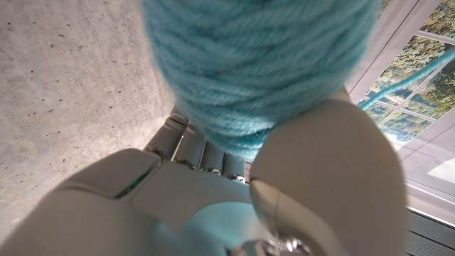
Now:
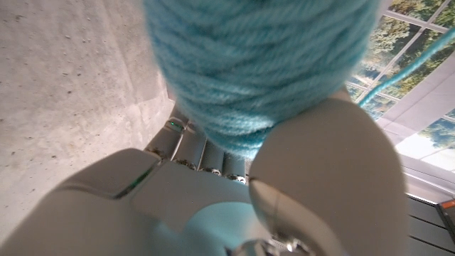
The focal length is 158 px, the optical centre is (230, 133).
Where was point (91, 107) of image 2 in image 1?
[126, 120]
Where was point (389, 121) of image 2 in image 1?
[424, 143]
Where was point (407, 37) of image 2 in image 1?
[443, 56]
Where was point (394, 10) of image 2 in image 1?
[426, 30]
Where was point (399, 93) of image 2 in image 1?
[435, 113]
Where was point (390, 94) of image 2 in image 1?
[425, 113]
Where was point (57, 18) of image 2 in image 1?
[109, 45]
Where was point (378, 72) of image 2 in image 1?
[410, 91]
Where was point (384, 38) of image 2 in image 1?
[416, 58]
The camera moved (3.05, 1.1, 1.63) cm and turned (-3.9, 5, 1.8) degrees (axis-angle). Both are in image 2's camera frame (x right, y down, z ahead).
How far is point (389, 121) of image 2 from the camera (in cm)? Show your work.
In image 1: (424, 143)
Lens distortion: small
Without the rotation = (424, 143) rotated by (3.9, -5, -1.8) degrees = (393, 126)
Disparity in y = 126 − 121 = 5 px, too small to triangulate
Depth by eye ≈ 63.9 cm
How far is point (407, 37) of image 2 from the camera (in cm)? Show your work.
In image 1: (443, 56)
Lens distortion: small, but non-square pixels can throw off triangulation
Depth by eye ≈ 46.6 cm
